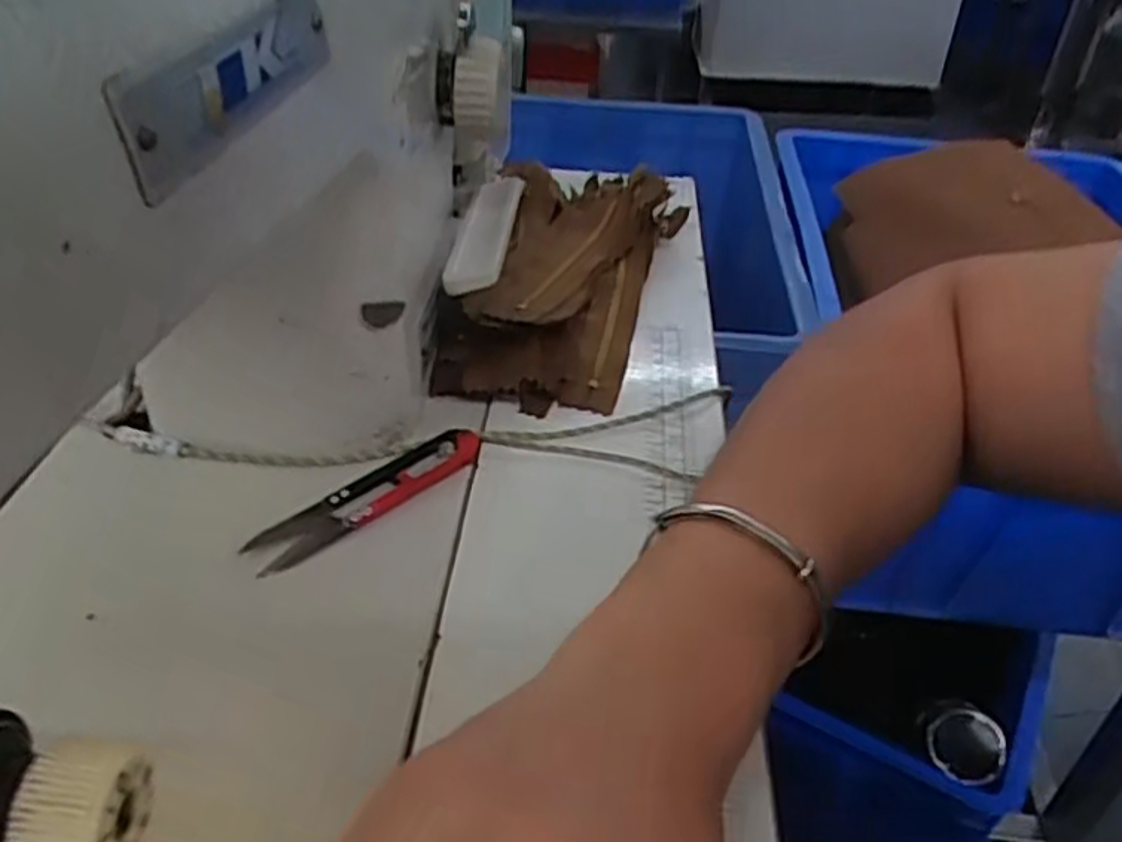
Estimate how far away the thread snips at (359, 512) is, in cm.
36.7
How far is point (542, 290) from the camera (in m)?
0.494
